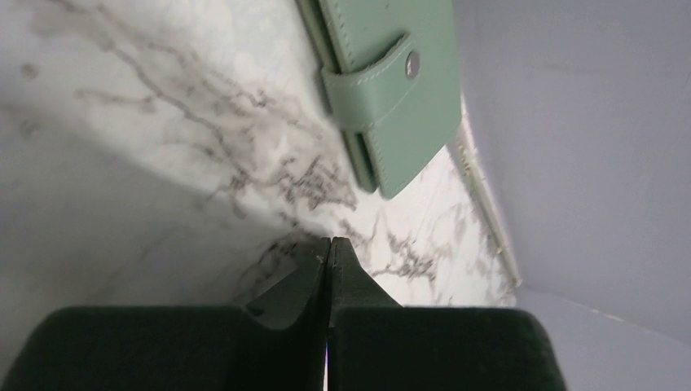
Prompt: Compute the norm of the vector from the spot at pixel [239, 221] to the spot at pixel [127, 37]. [meters]
Response: 0.058 m.

Prompt: Which is farther from the spot the photo was taken from, the spot at pixel [583, 210] or the spot at pixel [127, 37]?
Response: The spot at pixel [583, 210].

Prompt: What distance is there between the spot at pixel [114, 76] and the spot at pixel [583, 210] (meters)?
Response: 0.360 m.

